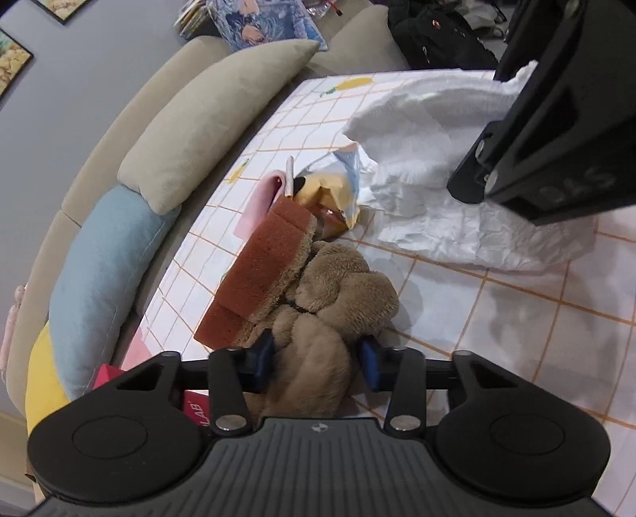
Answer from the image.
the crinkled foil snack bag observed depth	20cm
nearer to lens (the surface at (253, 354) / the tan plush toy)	The surface at (253, 354)
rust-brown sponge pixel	(266, 266)
